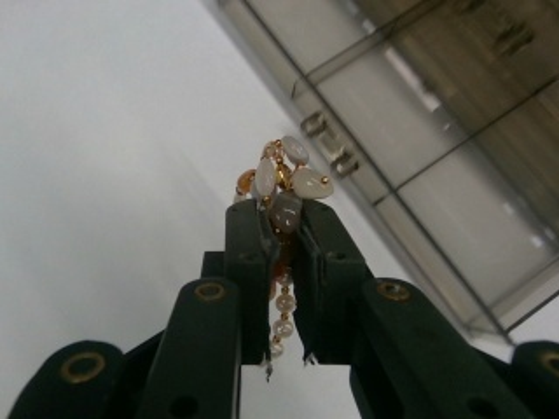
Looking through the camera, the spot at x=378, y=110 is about 8.4 inches away.
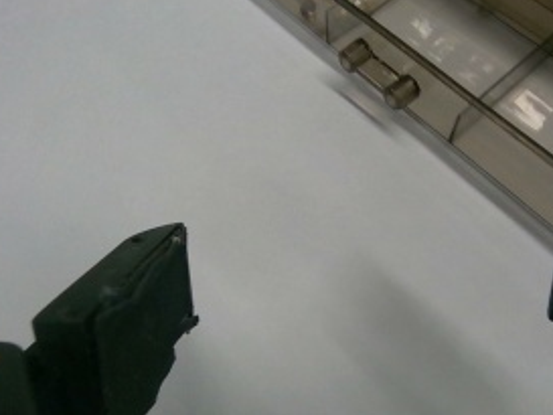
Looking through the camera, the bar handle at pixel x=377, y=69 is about 6.7 inches away.
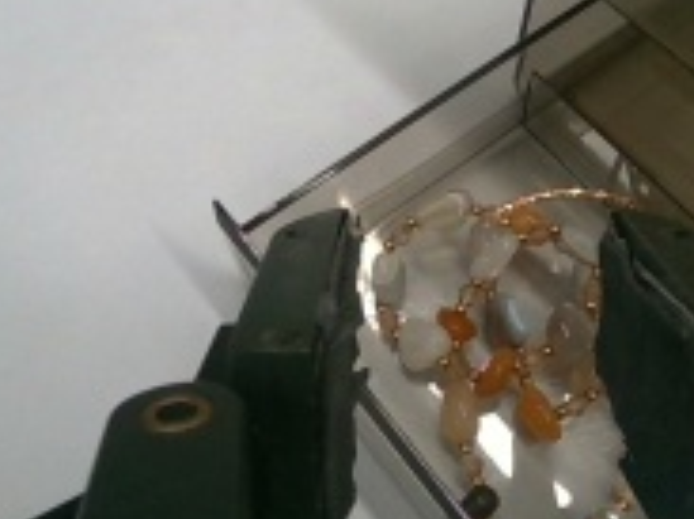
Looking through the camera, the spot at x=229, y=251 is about 6.5 inches away.
